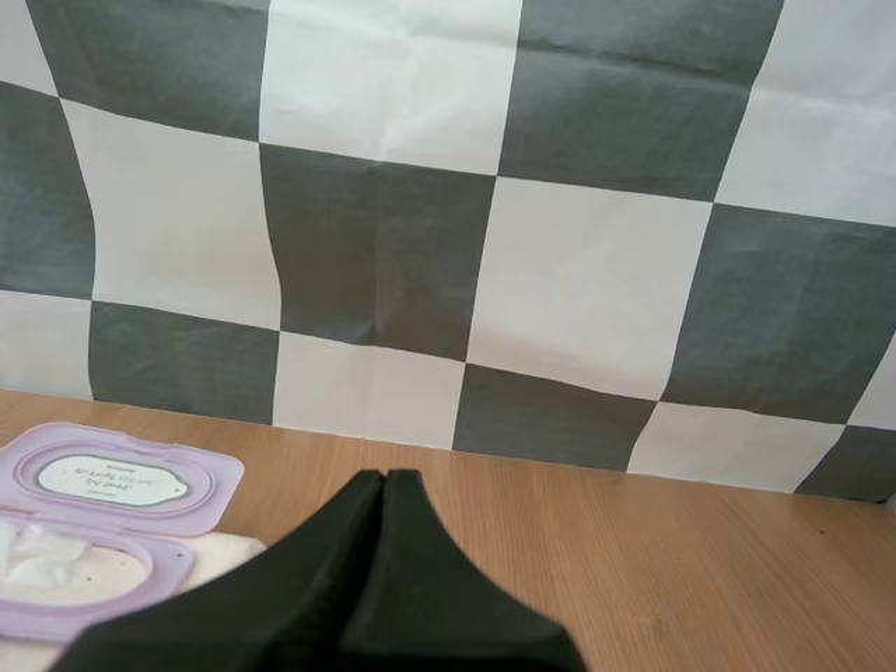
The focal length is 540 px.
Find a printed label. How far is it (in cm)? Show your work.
Location: (88, 476)
Edge pixels: (42, 469), (188, 493)
Size in the image = √((188 − 42)² + (493 − 469)²) = 148 px
Actual size ≈ 6.8 cm
Distance = focal length × actual size ÷ size in the image = 540 × 6.8 ÷ 148 = 24.8 cm
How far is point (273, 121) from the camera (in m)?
0.355
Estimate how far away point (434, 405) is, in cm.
46.5
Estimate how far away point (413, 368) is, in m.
0.453
